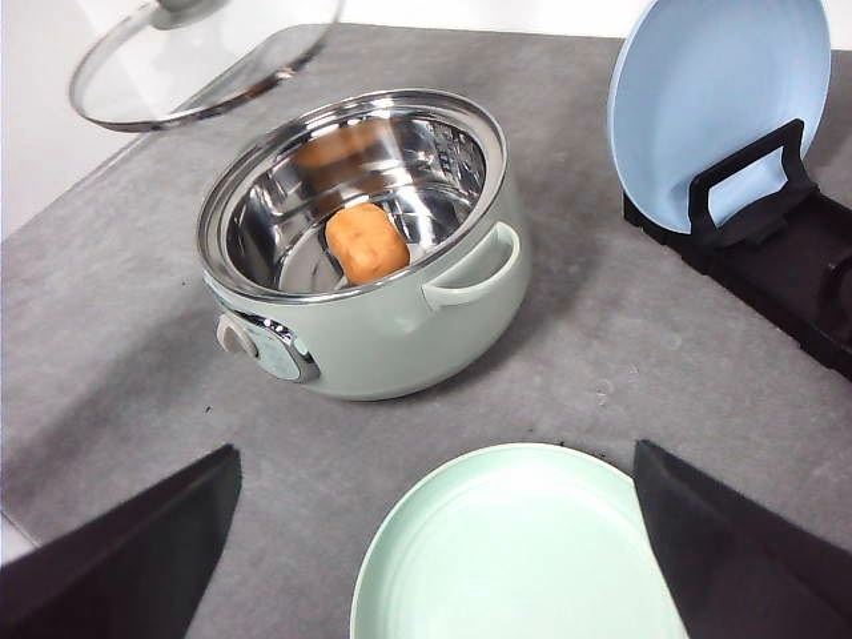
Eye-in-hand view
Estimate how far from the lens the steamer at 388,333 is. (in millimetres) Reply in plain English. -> Looking through the camera, the steamer at 388,333 is about 397 mm away.
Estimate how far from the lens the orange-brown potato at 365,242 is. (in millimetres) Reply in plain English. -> Looking through the camera, the orange-brown potato at 365,242 is about 459 mm away.
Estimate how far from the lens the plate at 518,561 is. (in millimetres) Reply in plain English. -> Looking through the camera, the plate at 518,561 is about 369 mm away.
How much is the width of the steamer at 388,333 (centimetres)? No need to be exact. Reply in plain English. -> The steamer at 388,333 is approximately 23 cm in width.
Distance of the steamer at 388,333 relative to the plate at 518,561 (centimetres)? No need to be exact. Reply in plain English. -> The estimated distance from the steamer at 388,333 to the plate at 518,561 is 16 cm.
